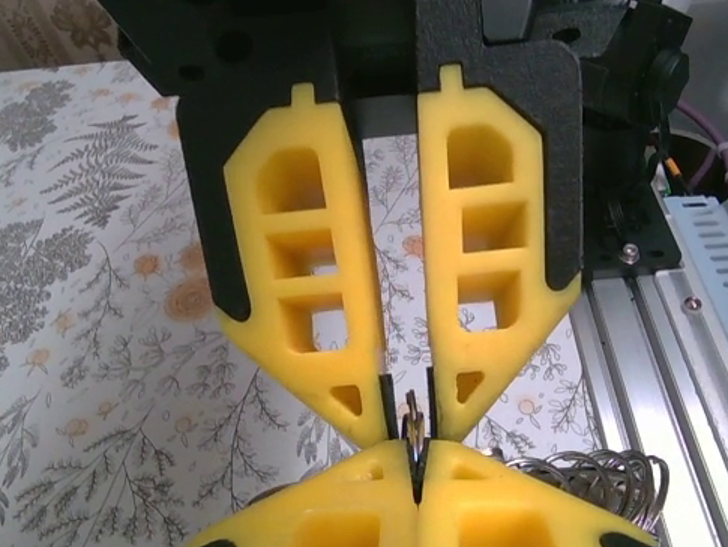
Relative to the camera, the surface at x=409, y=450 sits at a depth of 3 in.
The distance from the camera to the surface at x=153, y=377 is 15 in.
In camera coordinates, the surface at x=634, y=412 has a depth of 13 in.
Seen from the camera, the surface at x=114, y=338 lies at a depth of 16 in.
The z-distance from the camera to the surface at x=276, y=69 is 4 in.
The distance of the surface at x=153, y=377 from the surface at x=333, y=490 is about 13 in.
